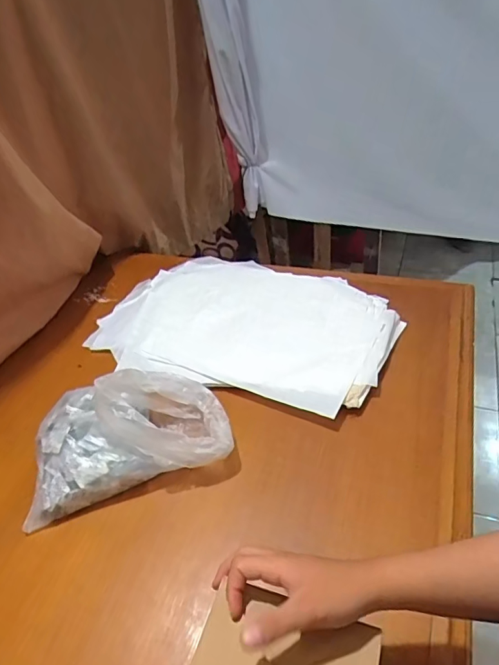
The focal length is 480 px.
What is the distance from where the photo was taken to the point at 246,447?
0.658 m

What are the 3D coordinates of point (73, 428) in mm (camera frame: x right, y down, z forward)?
(-232, 126, 635)

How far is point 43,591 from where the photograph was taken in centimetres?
53.5

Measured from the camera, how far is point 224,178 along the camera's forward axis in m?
1.356

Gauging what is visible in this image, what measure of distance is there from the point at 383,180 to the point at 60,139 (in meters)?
0.659

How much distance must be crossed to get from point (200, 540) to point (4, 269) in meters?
0.524

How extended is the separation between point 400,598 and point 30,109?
0.873 meters

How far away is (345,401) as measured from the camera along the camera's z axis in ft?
2.244

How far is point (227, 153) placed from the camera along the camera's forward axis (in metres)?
1.318

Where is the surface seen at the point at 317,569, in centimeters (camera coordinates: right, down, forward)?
(5.5, 19.3, 39.3)

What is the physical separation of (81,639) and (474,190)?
3.431 ft

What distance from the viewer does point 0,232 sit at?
2.446 ft

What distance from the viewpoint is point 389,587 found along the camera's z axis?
1.251ft

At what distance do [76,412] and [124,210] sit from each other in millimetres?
600

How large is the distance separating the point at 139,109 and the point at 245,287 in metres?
0.471

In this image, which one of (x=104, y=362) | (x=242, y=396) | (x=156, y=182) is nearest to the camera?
(x=242, y=396)

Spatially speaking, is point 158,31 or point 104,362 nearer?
point 104,362

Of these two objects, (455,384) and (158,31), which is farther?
(158,31)

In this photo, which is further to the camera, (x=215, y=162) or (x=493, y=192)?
(x=215, y=162)

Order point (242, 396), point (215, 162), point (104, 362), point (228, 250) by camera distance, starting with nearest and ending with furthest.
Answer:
point (242, 396)
point (104, 362)
point (215, 162)
point (228, 250)

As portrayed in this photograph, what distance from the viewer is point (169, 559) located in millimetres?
559

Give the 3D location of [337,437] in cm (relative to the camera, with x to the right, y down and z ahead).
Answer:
(12.0, 14.3, 65.8)

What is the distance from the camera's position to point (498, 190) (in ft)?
3.317
